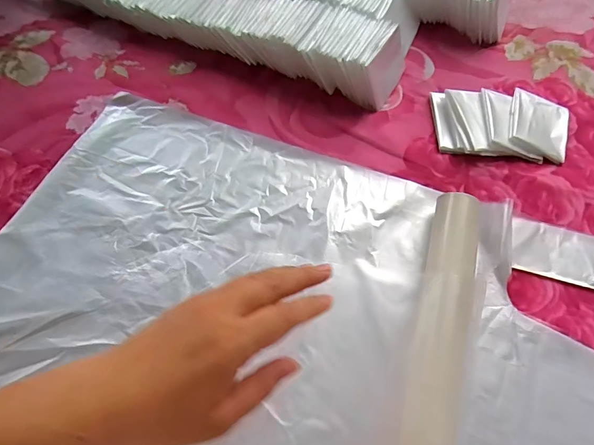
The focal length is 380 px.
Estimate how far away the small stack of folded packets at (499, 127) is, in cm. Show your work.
Opposite edges: (432, 115), (568, 129)
Real span ≈ 15.1 cm
Span in the image = √((568 − 432)² + (129 − 115)²) = 137 px
Distance = focal length × real span ÷ span in the image = 380 × 15.1 ÷ 137 = 41.9 cm
